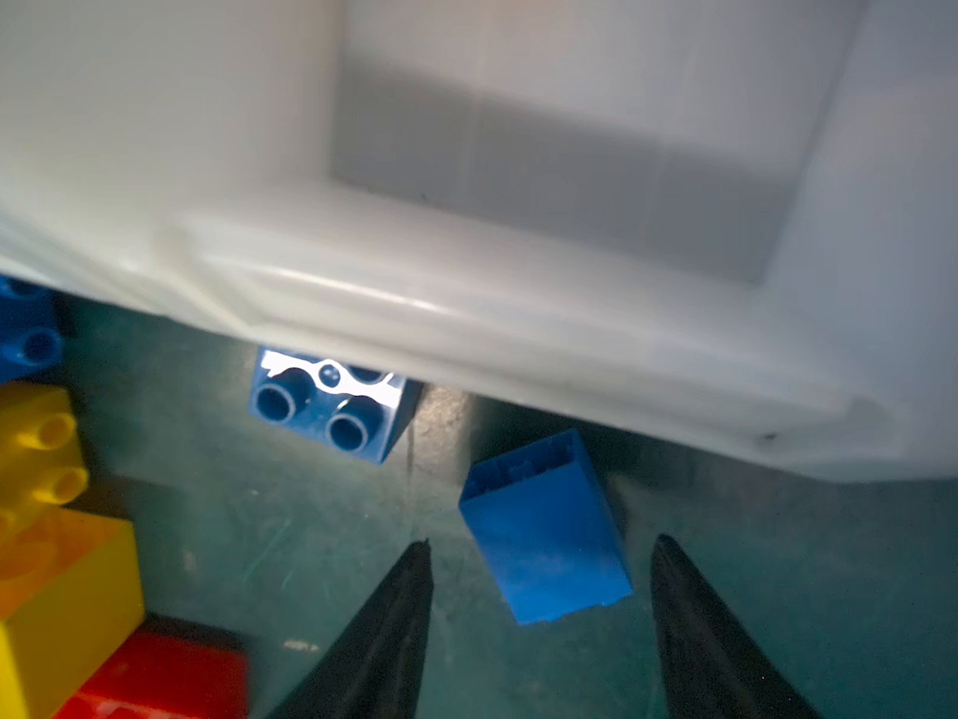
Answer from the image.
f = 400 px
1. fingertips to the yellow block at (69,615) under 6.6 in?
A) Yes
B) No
A) Yes
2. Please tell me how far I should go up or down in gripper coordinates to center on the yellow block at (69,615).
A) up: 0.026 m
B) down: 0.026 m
B) down: 0.026 m
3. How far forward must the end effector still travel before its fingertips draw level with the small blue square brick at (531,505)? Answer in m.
0.009 m
